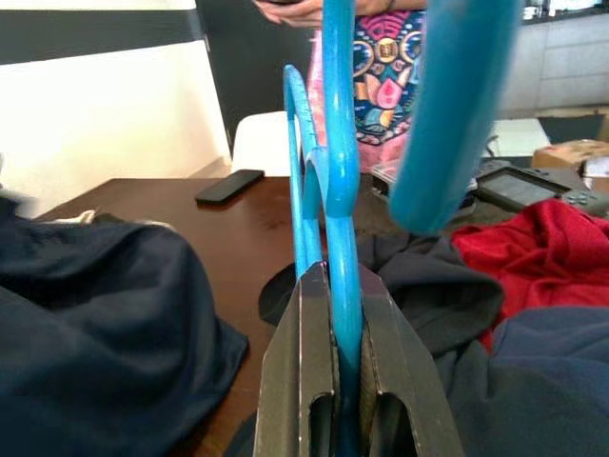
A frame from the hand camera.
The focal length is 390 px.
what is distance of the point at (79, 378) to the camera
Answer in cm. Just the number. 21.5
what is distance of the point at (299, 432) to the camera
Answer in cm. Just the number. 6.0
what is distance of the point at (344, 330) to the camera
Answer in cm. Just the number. 7.6
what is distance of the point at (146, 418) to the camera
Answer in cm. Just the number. 24.5
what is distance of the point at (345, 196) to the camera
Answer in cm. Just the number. 8.3
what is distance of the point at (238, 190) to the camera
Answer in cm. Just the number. 74.3
